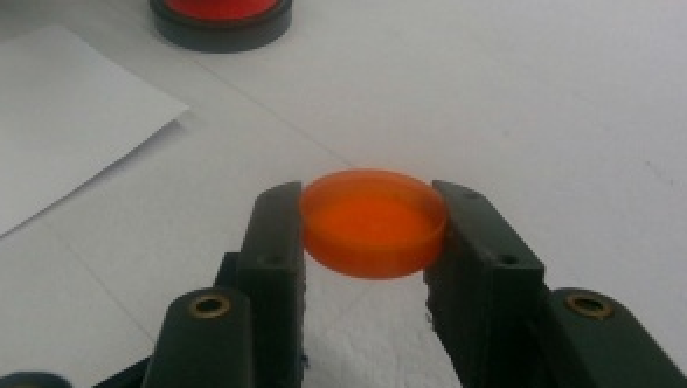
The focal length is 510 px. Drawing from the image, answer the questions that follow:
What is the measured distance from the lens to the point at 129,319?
0.459ft

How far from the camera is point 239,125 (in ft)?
0.65

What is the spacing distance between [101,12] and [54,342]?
0.18m

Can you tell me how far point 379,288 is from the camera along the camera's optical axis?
154 mm

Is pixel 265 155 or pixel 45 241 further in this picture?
pixel 265 155

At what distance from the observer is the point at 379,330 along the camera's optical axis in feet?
0.48

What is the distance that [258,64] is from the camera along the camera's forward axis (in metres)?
0.23

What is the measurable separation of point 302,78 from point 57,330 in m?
0.14

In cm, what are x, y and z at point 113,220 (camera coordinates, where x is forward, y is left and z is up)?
(16.2, 7.5, -0.9)

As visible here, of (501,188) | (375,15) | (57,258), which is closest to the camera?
(57,258)

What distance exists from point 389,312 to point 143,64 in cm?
15.4

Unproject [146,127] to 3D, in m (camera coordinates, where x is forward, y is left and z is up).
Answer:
(0.186, 0.074, 0.025)

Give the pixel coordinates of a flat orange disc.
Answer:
(372, 225)

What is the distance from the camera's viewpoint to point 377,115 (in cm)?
20.9

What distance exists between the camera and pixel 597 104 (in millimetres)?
228

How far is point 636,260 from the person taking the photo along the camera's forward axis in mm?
171

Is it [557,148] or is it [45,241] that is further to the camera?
[557,148]

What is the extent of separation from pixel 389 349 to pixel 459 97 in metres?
0.12
